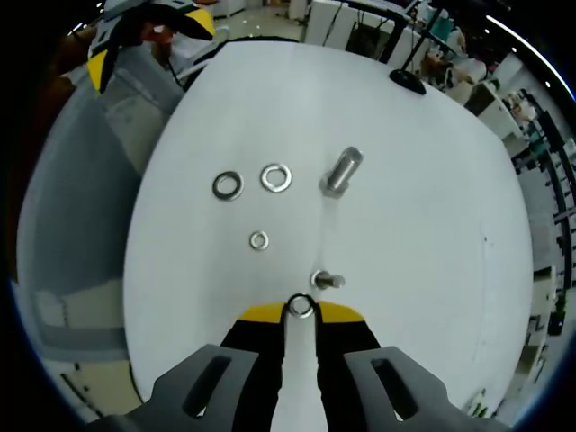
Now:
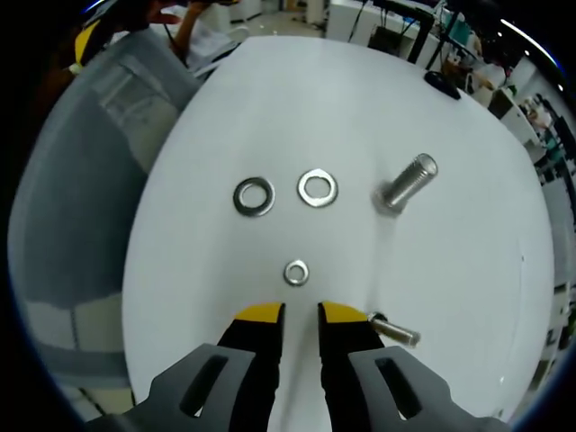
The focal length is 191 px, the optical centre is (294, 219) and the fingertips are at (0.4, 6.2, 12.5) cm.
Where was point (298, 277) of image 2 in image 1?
[260, 243]
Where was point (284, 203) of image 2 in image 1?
[251, 190]
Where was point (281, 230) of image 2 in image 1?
[248, 210]
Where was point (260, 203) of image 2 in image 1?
[232, 190]
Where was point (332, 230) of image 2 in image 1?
[287, 209]
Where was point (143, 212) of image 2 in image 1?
[140, 207]
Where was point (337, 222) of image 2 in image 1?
[291, 203]
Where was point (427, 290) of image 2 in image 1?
[371, 259]
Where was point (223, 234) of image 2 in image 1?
[204, 217]
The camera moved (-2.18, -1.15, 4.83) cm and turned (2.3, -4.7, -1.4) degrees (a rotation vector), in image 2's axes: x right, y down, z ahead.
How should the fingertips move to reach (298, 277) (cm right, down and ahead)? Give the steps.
Match in image 1: (260, 243)
Lens distortion: small
Corrected for the turn = (260, 243) rotated by (-2.3, 4.7, 1.4) degrees = (275, 250)
Shift in y = 250 − 277 = -27 px
Pixels from centre = 250 − 219 = 31 px
Depth = (focal length × move down − pixels from centre × move ahead) / shift = (191 × (-1.15) − 31 × 4.83) / (-27) = (-219.65 − 149.73) / (-27) = -369.38 / (-27) = 13.7 cm
Right of the camera = (x − centre x) × depth / focal length = (298 − 294) × 13.7 / 191 = 0.3 cm
Down from the camera = (y − centre y) × depth / focal length = (277 − 219) × 13.7 / 191 = 4.2 cm
Offset = (right, down, depth) − fingertips = (0.3, 4.2, 13.7) − (0.4, 6.2, 12.5) = (-0.1, -2.0, 1.2) cm
If I closed now, would that point be between the fingertips? no
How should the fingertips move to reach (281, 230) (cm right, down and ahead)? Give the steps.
Match in image 1: (248, 210)
Lens distortion: small
Corrected for the turn = (248, 210) rotated by (-2.3, 4.7, 1.4) degrees = (264, 217)
Shift in x = 264 − 281 = -17 px
Pixels from centre = 264 − 294 = -30 px
Depth = (focal length × move right − pixels from centre × move ahead) / shift = (191 × (-2.18) − (-30) × 4.83) / (-17) = (-416.38 − (-144.9)) / (-17) = -271.48 / (-17) = 16.0 cm
Right of the camera = (x − centre x) × depth / focal length = (281 − 294) × 16.0 / 191 = -1.1 cm
Down from the camera = (y − centre y) × depth / focal length = (230 − 219) × 16.0 / 191 = 0.9 cm
Offset = (right, down, depth) − fingertips = (-1.1, 0.9, 16.0) − (0.4, 6.2, 12.5) = (-1.5, -5.3, 3.5) cm
If I closed now, would that point be between the fingertips? no
